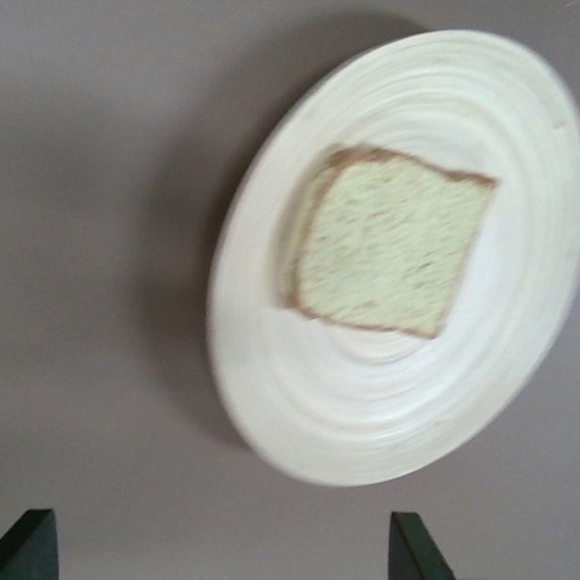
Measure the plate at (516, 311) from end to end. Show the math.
Physical size ≈ 30.4 cm
Edges: (274, 466), (525, 48)
Size in pixels = √((525 − 274)² + (466 − 48)²) = 488 px
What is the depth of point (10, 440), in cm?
32.4
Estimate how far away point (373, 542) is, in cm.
52.1
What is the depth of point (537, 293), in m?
0.449
